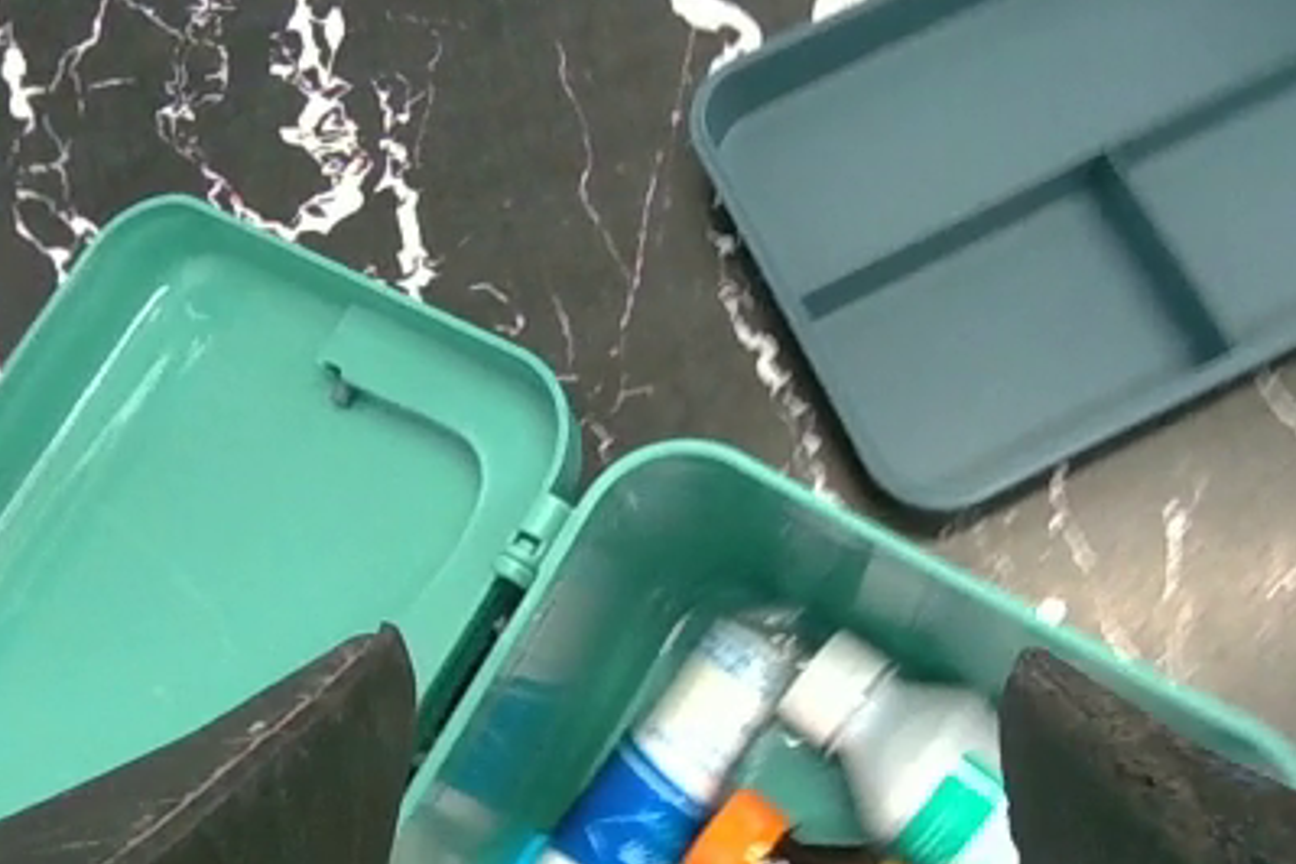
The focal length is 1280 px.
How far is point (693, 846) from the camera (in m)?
0.334
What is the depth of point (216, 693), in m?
0.305
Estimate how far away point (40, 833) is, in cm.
9.0
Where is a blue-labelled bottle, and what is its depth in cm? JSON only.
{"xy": [618, 846], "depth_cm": 32.6}
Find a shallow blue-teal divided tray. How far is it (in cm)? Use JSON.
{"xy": [1144, 144], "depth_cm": 38.5}
